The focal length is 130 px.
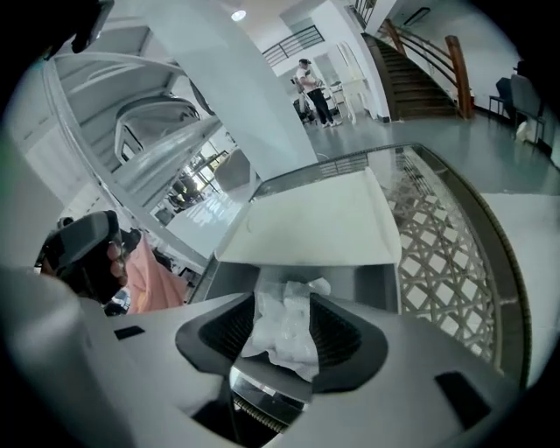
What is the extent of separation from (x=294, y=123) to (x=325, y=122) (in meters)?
2.60

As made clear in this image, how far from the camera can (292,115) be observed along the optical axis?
0.47 meters

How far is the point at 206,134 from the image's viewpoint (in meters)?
0.60

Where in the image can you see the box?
(314, 222)

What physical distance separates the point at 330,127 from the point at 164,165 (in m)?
3.01

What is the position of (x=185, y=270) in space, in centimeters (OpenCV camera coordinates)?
(-138.7, 66.2, 161.1)

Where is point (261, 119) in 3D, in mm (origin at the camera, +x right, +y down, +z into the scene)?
(-70, -373, 392)

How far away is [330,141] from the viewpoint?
1.77 meters

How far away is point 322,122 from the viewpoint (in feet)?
7.53

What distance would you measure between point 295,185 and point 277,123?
231mm

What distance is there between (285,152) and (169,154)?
0.52 m

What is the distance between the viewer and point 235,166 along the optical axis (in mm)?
781

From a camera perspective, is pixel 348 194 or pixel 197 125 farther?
pixel 197 125

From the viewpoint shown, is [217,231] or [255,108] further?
[217,231]

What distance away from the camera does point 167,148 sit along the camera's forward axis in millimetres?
390

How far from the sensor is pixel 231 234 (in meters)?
0.22

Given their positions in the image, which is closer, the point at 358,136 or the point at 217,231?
the point at 217,231

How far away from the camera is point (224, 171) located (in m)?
0.83
